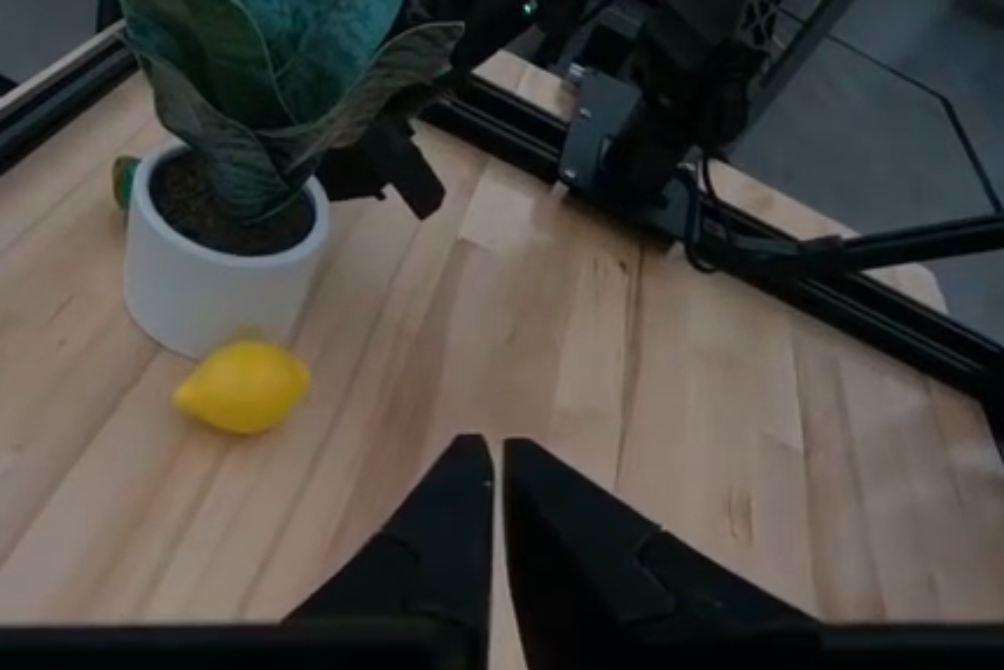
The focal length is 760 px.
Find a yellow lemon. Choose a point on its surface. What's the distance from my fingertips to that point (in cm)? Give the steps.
Where the fingertips would meet: at (497, 480), depth ≈ 11.0 cm
Yellow lemon: at (243, 388), depth ≈ 35.3 cm
Forward = object depth − fingertip depth = 35.3 − 11.0 = 24.3 cm
Right of the fingertips ≈ -9.6 cm
Down from the fingertips ≈ 0.0 cm
Distance = √(forward² + right² + down²) = √(24.3² + (-9.6)² + 0.0²) = 26.1 cm
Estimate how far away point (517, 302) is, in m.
0.510
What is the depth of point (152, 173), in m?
0.358
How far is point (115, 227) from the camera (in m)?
0.425
